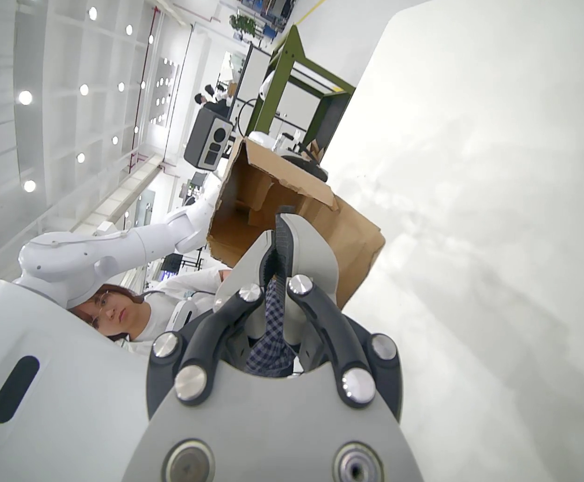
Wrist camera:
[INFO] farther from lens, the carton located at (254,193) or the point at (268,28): point at (268,28)
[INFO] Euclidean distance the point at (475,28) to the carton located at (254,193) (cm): 41
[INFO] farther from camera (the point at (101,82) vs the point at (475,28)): point at (101,82)
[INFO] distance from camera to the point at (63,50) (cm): 296
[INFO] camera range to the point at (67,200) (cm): 404
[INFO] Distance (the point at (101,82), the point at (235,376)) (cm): 642
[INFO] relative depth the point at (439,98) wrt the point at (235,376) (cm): 27
